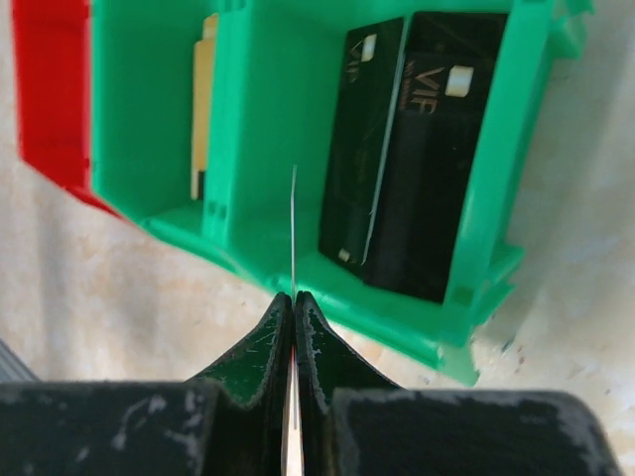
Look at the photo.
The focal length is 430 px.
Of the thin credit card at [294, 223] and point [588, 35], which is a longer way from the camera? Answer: The thin credit card at [294, 223].
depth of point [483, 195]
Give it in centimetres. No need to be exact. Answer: 13 cm.
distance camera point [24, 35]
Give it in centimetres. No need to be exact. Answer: 31 cm.
